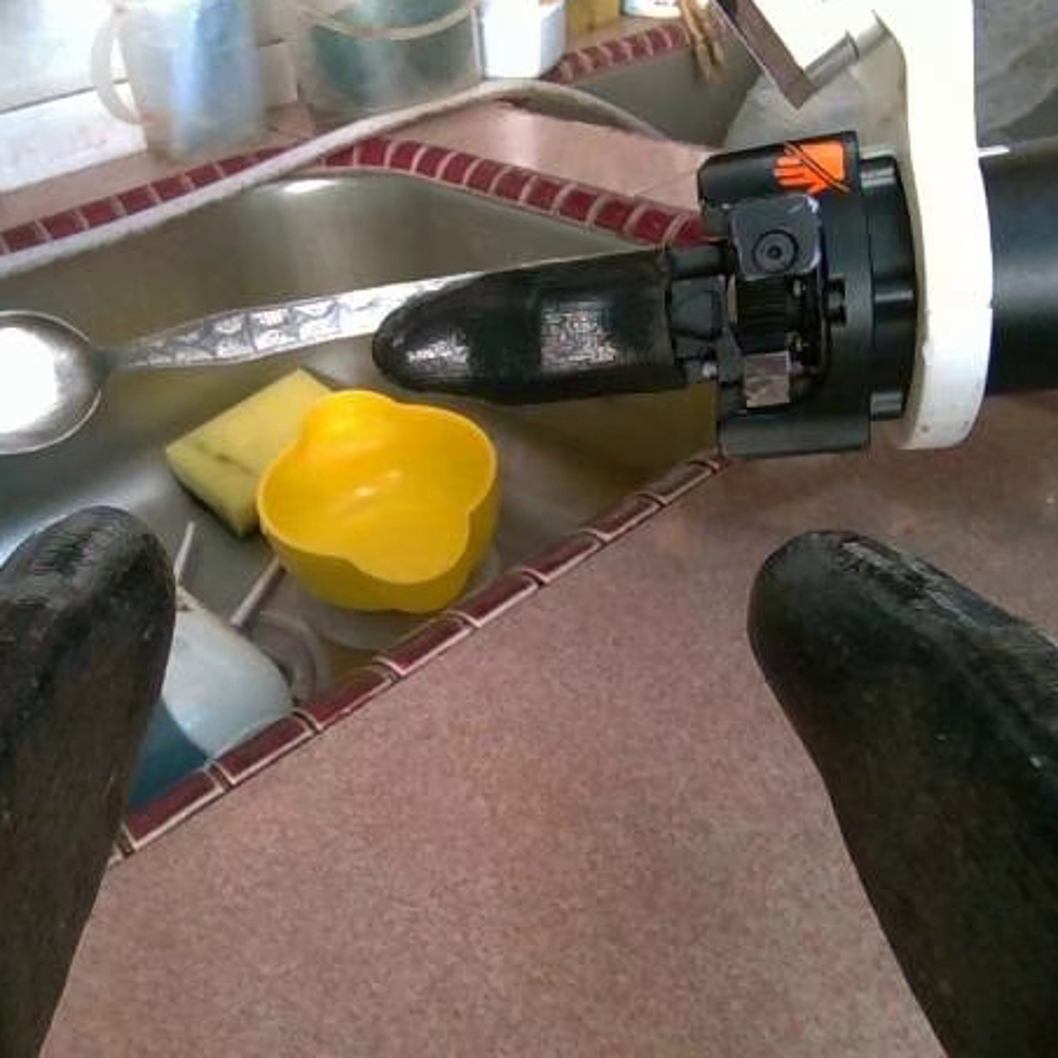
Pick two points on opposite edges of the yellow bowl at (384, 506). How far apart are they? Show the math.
Actual span ≈ 10.7 cm
Edge pixels: (260, 475), (494, 534)
Apparent span = √((494 - 260)² + (534 - 475)²) = 241 px
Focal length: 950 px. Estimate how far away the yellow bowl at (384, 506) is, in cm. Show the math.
Distance = focal length × actual span / apparent span = 950 × 10.7 / 241 = 42.2 cm
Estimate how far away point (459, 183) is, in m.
0.445
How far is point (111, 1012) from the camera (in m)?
0.141
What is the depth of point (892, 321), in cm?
16.5
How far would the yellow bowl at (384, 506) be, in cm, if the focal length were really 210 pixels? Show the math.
Distance = focal length × actual span / apparent span = 210 × 10.7 / 241 = 9.3 cm
